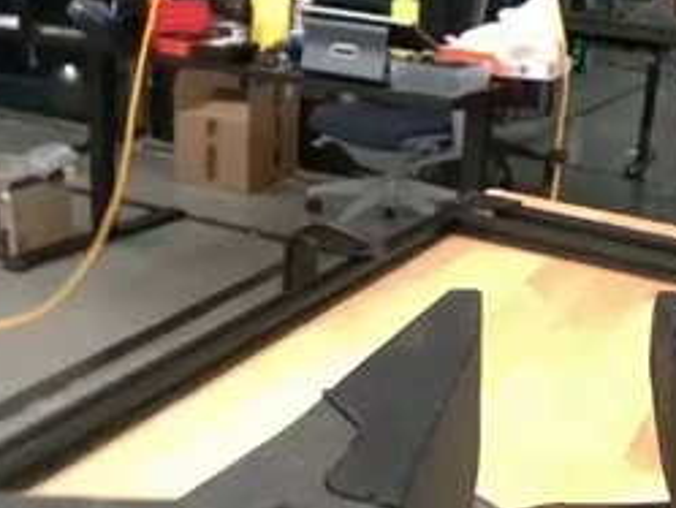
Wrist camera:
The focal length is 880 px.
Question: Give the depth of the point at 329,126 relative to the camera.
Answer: Roughly 135.6 in

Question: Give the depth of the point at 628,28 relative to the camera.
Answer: Roughly 129.7 in

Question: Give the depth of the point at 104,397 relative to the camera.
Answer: Roughly 19.9 in

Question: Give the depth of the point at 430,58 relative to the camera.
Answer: Roughly 88.5 in

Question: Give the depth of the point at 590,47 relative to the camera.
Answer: Roughly 136.0 in

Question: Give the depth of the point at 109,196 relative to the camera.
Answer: Roughly 121.2 in

